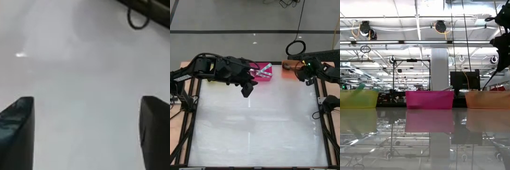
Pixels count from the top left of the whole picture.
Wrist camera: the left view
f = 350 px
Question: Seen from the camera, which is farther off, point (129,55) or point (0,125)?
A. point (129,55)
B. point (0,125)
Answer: A. point (129,55)

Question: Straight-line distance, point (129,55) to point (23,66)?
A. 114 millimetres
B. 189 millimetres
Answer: B. 189 millimetres

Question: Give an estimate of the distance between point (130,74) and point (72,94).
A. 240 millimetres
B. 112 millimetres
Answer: B. 112 millimetres

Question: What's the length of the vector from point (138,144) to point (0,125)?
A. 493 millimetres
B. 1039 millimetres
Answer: A. 493 millimetres

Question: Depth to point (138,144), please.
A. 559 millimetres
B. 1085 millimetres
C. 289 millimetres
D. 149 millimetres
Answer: A. 559 millimetres

